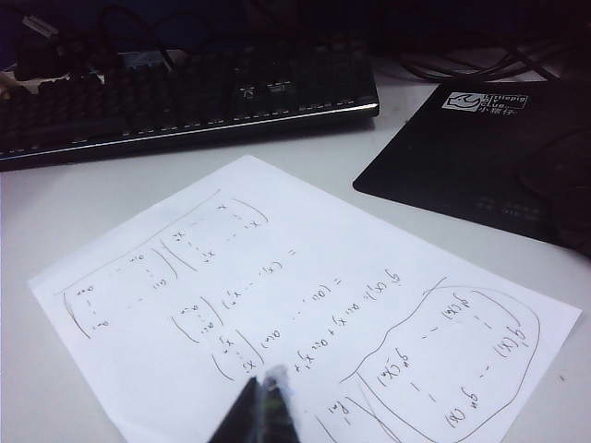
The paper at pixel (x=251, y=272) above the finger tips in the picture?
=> Yes.
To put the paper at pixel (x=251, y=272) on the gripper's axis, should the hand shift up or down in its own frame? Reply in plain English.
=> For pointing at the paper at pixel (x=251, y=272), the required vertical shift in gripper coordinates is down.
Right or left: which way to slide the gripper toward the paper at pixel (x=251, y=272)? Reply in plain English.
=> To grasp the paper at pixel (x=251, y=272), the jaws have to slide left.
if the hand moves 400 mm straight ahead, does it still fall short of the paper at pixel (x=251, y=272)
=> no
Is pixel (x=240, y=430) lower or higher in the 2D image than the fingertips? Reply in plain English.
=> In the 2D image, pixel (x=240, y=430) appears lower than the fingertips.
